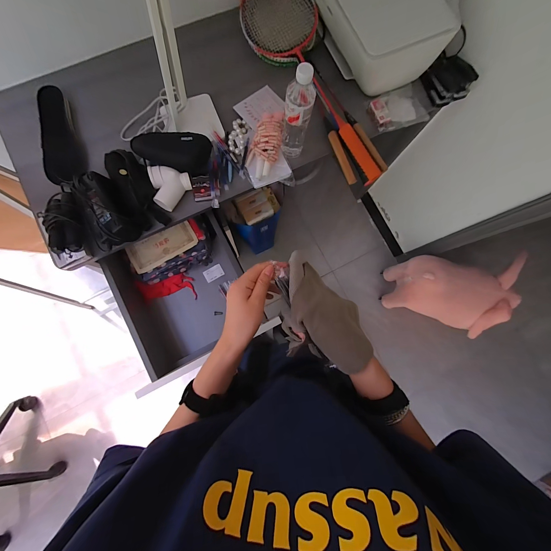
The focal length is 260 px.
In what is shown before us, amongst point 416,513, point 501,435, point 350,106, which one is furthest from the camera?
point 501,435

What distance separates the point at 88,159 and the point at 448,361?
1799 mm

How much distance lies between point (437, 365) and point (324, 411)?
4.823 ft

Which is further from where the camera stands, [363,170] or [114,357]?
[114,357]

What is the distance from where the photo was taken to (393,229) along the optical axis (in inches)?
54.96

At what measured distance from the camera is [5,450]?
117.7cm

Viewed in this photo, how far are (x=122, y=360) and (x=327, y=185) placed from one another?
1.44m

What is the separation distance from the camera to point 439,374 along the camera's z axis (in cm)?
144.4

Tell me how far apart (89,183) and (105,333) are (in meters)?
1.01

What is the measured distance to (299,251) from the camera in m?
1.45

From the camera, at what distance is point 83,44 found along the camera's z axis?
692mm

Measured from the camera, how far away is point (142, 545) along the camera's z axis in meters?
0.18

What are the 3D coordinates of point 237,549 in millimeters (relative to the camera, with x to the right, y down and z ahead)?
(-27, 195, 182)

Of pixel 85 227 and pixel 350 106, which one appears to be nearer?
pixel 85 227

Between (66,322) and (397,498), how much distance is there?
1.50m

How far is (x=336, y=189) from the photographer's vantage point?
4.899 feet

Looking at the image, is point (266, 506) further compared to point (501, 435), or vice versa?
point (501, 435)

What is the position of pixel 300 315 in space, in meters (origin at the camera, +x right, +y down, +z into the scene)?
(0.033, 0.053, 0.338)

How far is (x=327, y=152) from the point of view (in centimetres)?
70.9

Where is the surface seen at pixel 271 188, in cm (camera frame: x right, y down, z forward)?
(-2.0, -40.9, 120.2)

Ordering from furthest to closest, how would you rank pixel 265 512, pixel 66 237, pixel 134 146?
pixel 134 146 → pixel 66 237 → pixel 265 512

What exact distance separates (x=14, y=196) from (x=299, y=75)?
77.7 cm

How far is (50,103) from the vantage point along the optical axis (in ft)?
2.14
